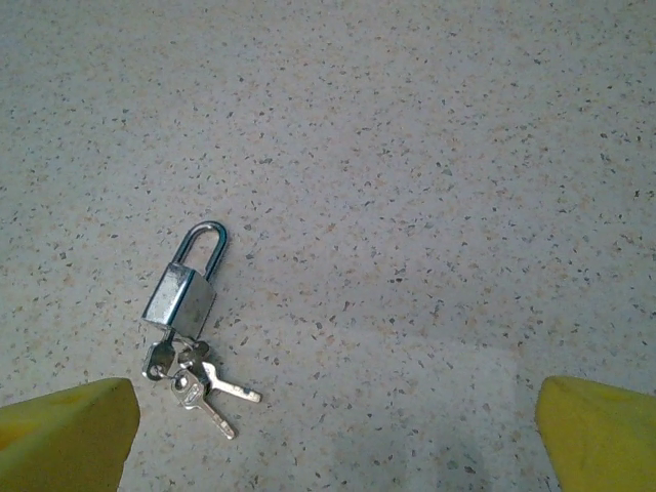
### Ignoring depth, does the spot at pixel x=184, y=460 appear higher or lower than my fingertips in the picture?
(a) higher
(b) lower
(b) lower

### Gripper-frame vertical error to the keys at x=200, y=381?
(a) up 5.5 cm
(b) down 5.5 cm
(b) down 5.5 cm

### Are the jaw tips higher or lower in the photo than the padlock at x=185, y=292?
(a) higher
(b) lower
(b) lower

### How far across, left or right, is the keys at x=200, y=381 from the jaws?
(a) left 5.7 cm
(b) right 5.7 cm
(a) left 5.7 cm

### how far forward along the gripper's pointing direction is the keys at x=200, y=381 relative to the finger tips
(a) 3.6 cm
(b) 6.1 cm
(b) 6.1 cm

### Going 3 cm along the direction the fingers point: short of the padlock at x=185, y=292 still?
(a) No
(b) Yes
(b) Yes

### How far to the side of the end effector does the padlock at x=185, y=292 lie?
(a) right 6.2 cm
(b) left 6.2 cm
(b) left 6.2 cm

